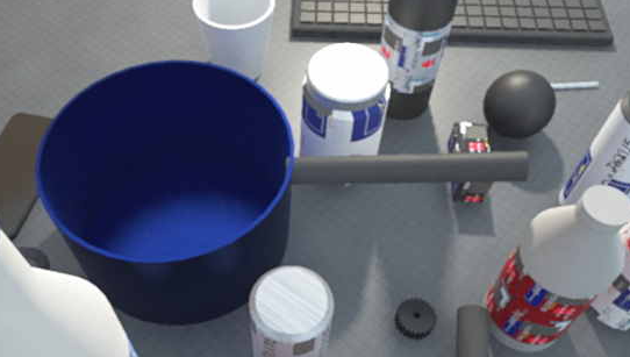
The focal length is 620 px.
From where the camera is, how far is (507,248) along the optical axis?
572 millimetres

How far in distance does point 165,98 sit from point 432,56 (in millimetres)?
250

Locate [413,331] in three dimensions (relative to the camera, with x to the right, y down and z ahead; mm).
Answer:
(80, 125, 505)

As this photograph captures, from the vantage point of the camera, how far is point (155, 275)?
1.415ft

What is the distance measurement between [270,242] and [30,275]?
242 millimetres

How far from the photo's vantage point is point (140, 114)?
56.7 centimetres

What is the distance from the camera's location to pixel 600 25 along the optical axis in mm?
735

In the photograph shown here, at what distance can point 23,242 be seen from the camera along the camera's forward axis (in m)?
0.549

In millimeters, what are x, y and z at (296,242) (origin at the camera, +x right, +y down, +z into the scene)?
(-17, 58, 564)

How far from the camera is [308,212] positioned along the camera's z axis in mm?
585

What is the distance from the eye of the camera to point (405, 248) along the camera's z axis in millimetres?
566

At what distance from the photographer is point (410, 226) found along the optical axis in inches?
22.88

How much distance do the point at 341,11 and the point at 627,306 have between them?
432 mm

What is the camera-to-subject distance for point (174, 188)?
589mm

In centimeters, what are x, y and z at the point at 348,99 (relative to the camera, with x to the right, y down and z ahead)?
(2.6, -6.4, 51.1)
